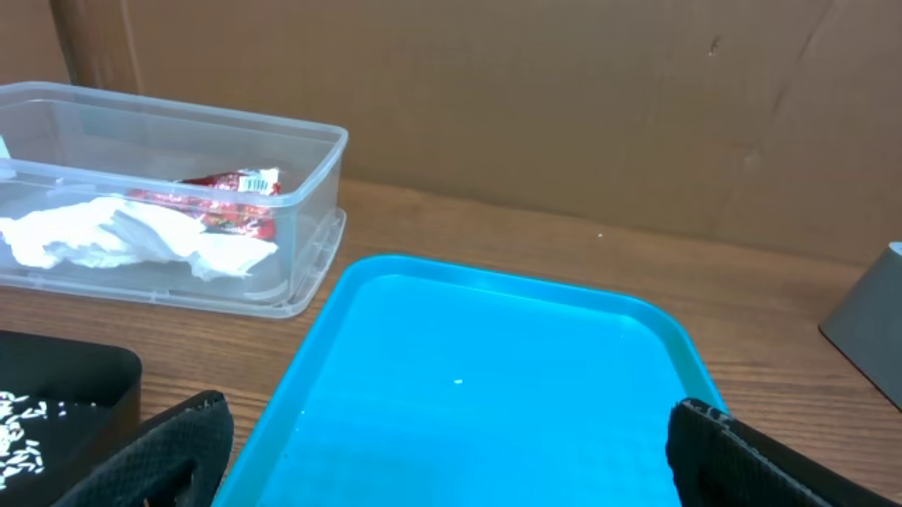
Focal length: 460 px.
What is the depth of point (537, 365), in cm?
35.4
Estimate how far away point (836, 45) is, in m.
0.494
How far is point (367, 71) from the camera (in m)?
0.541
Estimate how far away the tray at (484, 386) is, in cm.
33.1
